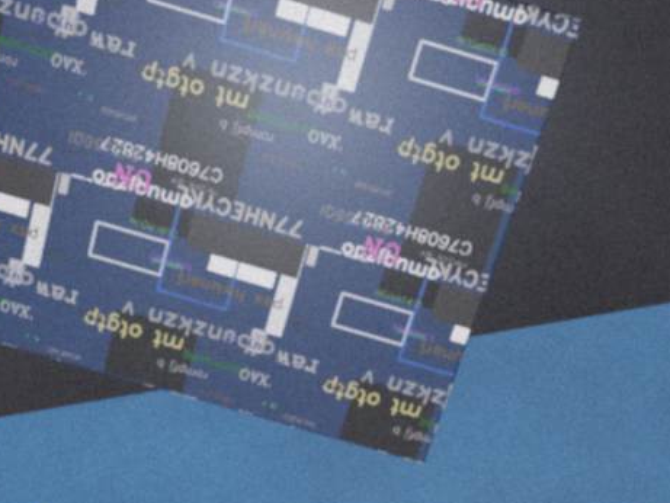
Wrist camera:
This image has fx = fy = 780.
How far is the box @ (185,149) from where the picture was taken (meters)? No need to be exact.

0.20 metres

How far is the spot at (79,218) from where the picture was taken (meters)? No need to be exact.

0.21 metres

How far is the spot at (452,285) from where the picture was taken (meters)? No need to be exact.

0.21 metres

